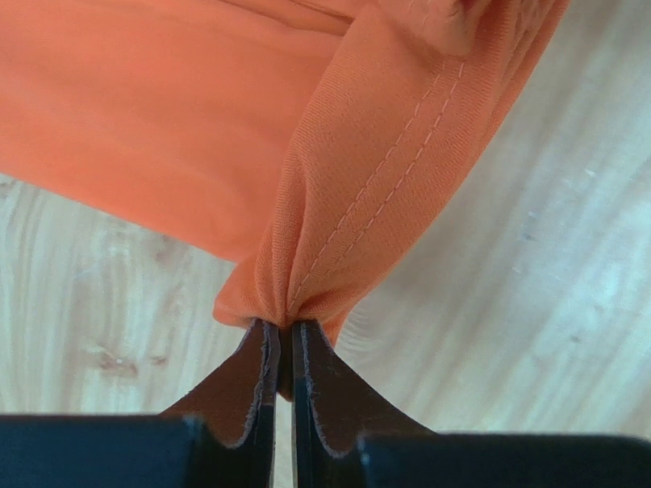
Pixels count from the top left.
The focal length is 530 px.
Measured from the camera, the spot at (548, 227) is 0.21m away.
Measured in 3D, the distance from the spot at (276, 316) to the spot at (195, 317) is 0.15m.
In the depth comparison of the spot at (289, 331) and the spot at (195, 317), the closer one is the spot at (289, 331).
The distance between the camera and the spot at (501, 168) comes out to 0.21m.
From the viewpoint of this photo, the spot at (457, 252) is 0.23m away.
